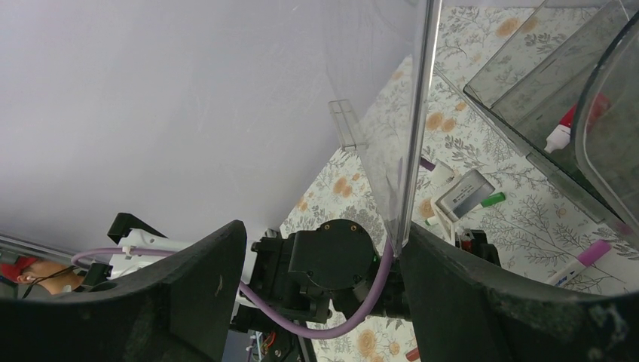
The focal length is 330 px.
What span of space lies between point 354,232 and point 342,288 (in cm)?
4.3

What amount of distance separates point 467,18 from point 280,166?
561 millimetres

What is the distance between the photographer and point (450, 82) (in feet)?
2.070

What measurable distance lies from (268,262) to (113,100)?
2.013 ft

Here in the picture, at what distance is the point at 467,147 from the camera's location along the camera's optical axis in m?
0.528

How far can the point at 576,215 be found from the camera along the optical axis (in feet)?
1.192

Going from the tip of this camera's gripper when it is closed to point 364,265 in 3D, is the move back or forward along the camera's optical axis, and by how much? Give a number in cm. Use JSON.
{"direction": "forward", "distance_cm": 8.8}

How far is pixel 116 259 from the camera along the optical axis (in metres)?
0.375

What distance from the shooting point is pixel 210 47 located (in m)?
0.717

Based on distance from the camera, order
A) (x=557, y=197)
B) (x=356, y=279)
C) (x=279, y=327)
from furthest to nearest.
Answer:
(x=279, y=327), (x=557, y=197), (x=356, y=279)

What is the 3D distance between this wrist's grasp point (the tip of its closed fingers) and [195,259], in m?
0.066

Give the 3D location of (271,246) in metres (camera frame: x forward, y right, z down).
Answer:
(0.343, -0.053, 0.064)

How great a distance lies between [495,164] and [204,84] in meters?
0.627

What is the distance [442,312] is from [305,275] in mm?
171

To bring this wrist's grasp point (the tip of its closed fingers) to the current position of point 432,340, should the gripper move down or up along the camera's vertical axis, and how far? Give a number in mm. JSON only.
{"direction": "down", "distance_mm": 30}

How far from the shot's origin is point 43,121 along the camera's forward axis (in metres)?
0.692

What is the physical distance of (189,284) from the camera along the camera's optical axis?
0.087 m

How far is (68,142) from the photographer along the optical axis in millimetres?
725

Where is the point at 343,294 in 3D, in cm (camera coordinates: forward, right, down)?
(24.8, 1.6, 8.3)

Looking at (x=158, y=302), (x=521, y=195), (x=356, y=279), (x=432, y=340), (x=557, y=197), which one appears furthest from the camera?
(x=521, y=195)

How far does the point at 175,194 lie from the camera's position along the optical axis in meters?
0.854

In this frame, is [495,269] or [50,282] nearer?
[495,269]

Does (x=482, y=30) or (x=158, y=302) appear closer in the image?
(x=158, y=302)

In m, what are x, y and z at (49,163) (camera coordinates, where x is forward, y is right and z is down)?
(0.735, -0.623, -0.049)

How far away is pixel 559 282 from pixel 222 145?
72.9cm

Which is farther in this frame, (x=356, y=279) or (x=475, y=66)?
(x=475, y=66)

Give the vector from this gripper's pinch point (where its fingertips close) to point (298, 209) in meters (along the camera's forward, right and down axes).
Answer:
(0.748, -0.067, 0.049)
